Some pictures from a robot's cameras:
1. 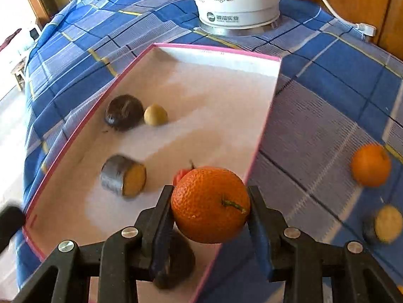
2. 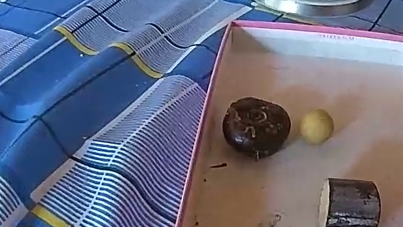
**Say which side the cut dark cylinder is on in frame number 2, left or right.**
Right.

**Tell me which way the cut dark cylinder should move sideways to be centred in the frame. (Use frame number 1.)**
Right.

